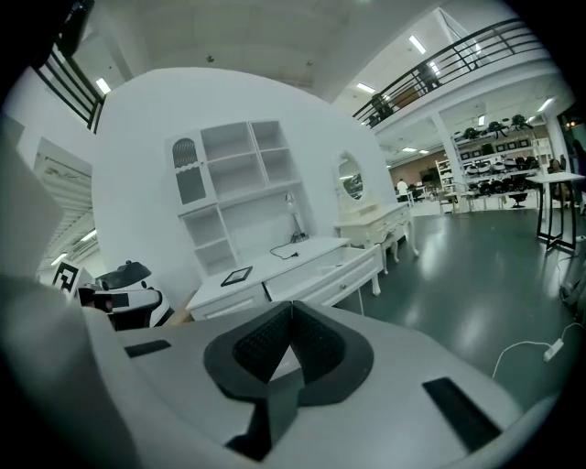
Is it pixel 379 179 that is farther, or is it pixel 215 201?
pixel 379 179

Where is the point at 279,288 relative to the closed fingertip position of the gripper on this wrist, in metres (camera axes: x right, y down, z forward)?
(-0.064, 0.240, 0.607)

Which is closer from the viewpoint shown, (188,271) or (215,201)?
(215,201)

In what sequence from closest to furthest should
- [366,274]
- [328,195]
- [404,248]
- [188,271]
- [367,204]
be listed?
1. [366,274]
2. [188,271]
3. [328,195]
4. [367,204]
5. [404,248]

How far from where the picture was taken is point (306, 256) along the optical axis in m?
0.799

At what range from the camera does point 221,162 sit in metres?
0.935

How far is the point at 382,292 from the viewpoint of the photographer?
3.961 feet

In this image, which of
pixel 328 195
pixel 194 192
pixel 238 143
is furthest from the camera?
pixel 328 195

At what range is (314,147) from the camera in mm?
1426

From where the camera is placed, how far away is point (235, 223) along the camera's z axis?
1.162 meters

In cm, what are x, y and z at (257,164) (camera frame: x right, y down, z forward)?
(-28.7, -56.4, 103.9)

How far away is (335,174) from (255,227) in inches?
43.25

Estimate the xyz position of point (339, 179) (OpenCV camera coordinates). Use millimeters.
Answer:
(543, -632, 1523)

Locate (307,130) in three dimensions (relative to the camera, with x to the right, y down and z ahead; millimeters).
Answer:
(165, -1201, 1389)

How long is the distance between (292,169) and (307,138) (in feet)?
1.935

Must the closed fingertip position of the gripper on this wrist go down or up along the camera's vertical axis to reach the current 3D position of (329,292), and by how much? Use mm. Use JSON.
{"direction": "down", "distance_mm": 190}

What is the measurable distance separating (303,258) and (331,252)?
21.4 centimetres

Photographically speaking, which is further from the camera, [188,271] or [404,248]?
[404,248]

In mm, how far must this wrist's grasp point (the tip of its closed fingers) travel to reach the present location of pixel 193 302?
734

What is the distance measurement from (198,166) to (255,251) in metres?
0.829

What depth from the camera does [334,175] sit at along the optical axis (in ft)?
5.024

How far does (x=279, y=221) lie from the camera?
4.301 feet

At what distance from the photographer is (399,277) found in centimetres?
131.1

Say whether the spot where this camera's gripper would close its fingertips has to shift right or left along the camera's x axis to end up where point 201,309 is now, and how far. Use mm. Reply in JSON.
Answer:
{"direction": "left", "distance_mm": 432}

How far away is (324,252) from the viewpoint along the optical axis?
0.781 m

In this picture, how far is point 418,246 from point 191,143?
300.0 cm

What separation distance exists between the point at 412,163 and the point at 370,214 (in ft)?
14.884
